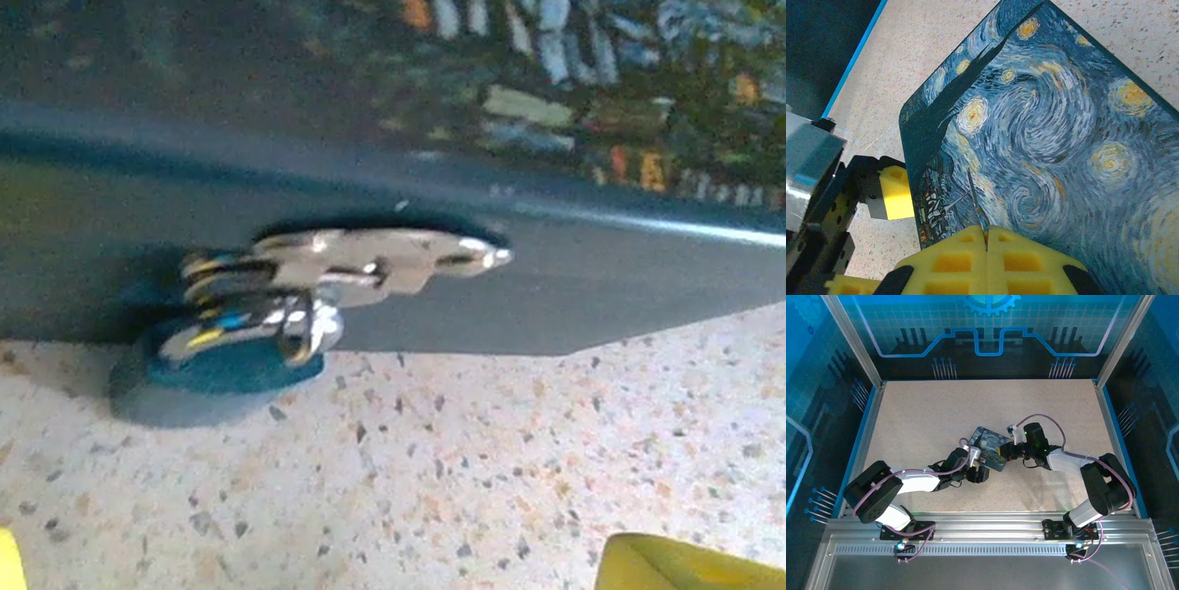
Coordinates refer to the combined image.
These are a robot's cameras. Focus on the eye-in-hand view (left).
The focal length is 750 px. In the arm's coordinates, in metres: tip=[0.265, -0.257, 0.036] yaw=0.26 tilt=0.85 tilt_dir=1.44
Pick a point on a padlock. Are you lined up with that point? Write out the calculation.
Padlock: pixel (267, 314)
Where the gripper would land if lowered vertically: (243, 561)
Gap right in the picture ≈ -0.011 m (measured in the arm's xy plane; from this camera angle, the point appears right of the landing spot)
Gap up in the picture ≈ 0.028 m
Picture right, in the arm's axes = (cos(yaw), sin(yaw)) = (cos(0.26), sin(0.26)) = (0.966, 0.257)
Picture up, in the arm's axes = (-sin(yaw), cos(yaw)) = (-0.257, 0.966)
Move = gap right · picture right + gap up · picture up = -0.011 · (0.966, 0.257) + 0.028 · (-0.257, 0.966) = (-0.018, 0.024) m
Goal = tip + move = (0.265, -0.257) + (-0.018, 0.024) = (0.247, -0.233) m
Distance to move = √((-0.018)² + 0.024²) = 0.030 m
Lined up (within 0.02 m)? 0.030 ≥ 0.02, so no
